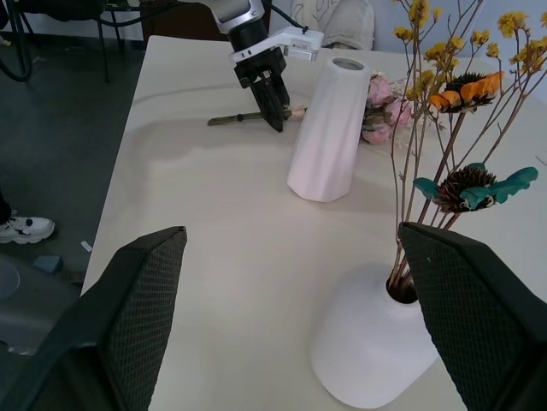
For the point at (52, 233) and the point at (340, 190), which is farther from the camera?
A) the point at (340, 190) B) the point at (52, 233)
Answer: B) the point at (52, 233)
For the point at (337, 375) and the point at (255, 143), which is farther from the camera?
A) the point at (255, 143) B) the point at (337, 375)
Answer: A) the point at (255, 143)
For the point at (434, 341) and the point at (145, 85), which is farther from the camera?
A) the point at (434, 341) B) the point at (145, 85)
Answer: B) the point at (145, 85)
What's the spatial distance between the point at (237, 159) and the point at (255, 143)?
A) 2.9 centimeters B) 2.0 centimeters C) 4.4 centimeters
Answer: C) 4.4 centimeters
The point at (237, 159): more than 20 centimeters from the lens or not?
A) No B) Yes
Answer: B) Yes
